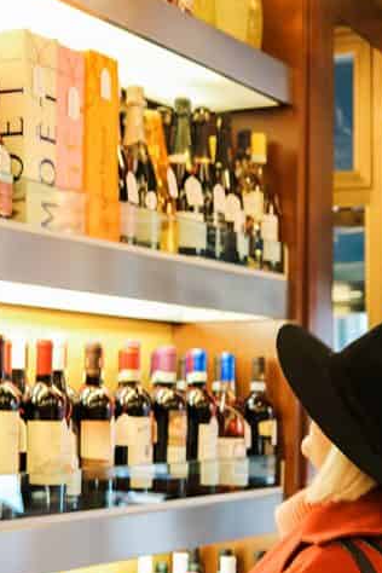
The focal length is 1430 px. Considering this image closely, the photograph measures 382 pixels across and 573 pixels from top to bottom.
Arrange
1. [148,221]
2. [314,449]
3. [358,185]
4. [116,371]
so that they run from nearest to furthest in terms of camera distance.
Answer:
[314,449] → [148,221] → [116,371] → [358,185]

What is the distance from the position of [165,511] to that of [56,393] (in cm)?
34

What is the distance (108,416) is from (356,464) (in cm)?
93

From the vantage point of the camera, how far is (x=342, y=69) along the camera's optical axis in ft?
14.0

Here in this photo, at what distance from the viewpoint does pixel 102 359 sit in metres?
2.93

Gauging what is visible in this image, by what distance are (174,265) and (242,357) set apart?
27.6 inches

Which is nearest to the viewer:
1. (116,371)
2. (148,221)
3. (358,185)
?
(148,221)

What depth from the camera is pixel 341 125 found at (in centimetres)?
427

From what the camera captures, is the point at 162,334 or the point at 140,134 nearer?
the point at 140,134

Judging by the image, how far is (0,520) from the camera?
7.68 ft

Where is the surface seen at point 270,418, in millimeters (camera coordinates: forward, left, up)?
(3443, -190, -318)

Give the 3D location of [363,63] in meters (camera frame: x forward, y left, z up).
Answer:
(4.23, -0.51, 0.66)

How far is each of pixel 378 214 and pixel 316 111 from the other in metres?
0.73

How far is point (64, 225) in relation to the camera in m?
2.52

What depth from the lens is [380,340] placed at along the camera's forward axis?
79.0 inches

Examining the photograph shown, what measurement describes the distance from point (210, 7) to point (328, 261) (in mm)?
701

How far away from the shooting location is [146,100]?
11.2 feet

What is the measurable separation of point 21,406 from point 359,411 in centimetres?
85

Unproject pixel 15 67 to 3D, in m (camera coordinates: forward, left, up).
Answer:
(2.49, 0.31, 0.38)

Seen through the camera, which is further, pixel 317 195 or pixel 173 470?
pixel 317 195

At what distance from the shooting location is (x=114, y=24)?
2672mm

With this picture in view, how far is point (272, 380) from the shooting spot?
3.48 meters

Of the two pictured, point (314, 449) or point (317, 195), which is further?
point (317, 195)
